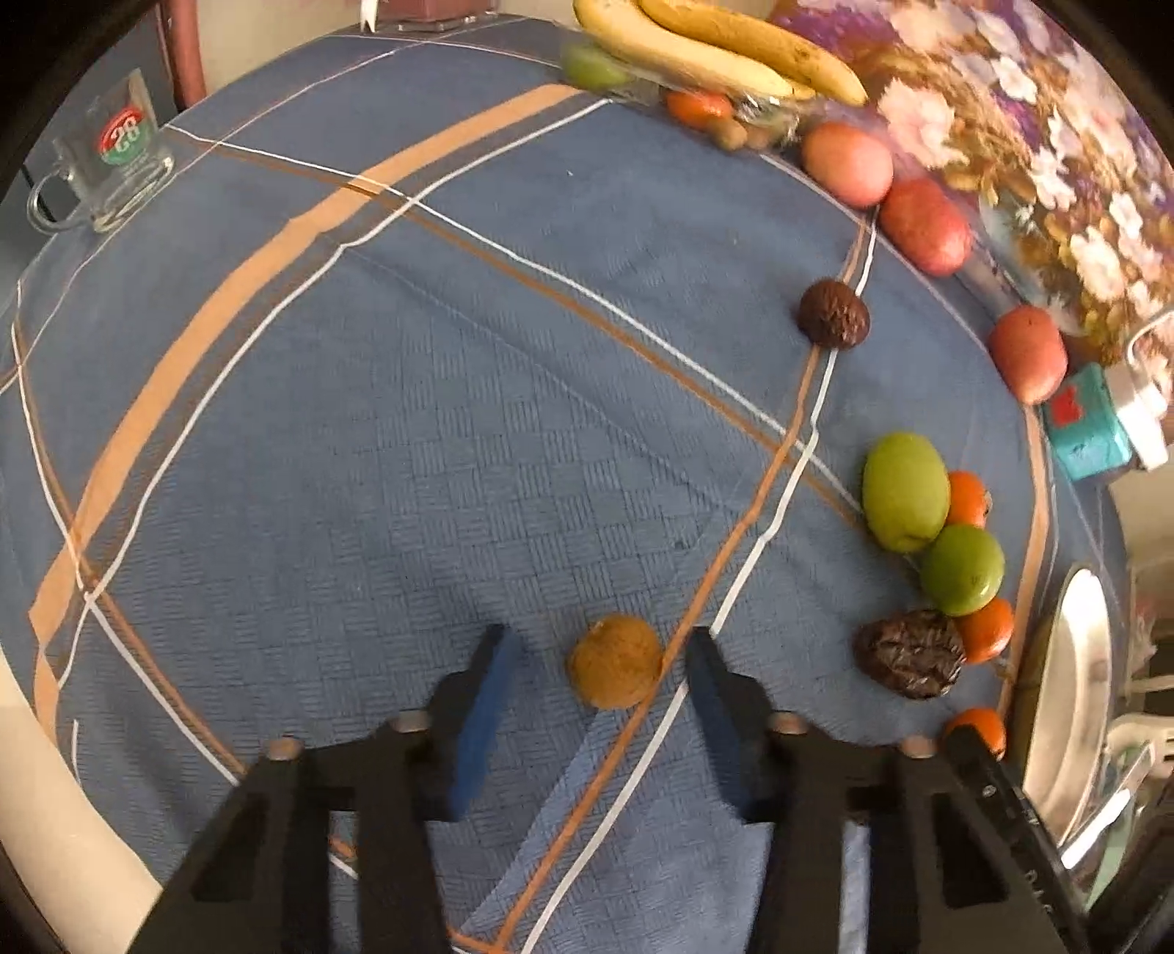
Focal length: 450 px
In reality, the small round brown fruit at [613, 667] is 26 mm wide.
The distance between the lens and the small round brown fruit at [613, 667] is 108 mm.
